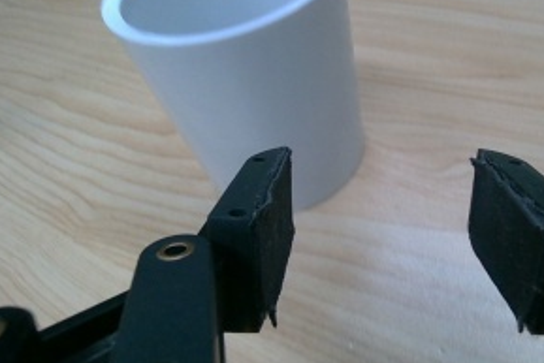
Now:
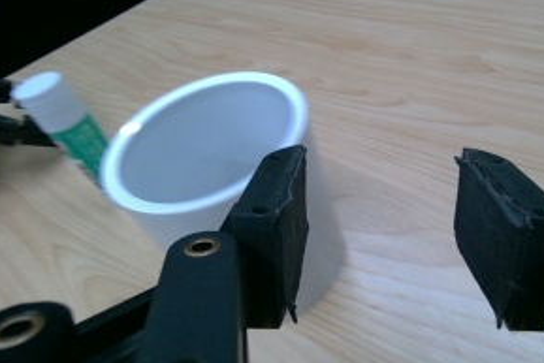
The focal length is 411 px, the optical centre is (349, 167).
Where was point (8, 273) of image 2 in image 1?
out of view
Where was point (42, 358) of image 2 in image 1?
on the gripper
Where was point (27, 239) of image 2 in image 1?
out of view
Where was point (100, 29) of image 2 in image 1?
out of view
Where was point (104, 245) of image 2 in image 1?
out of view
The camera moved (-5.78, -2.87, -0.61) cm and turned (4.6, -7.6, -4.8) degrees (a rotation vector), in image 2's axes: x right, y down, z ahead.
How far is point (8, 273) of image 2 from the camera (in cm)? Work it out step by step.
Same point in image 1: out of view, so can't triangulate
Estimated depth ≈ 25.9 cm
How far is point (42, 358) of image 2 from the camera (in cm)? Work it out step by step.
Same point in image 1: it moves with the camera, so can't triangulate
Estimated depth ≈ 5.0 cm
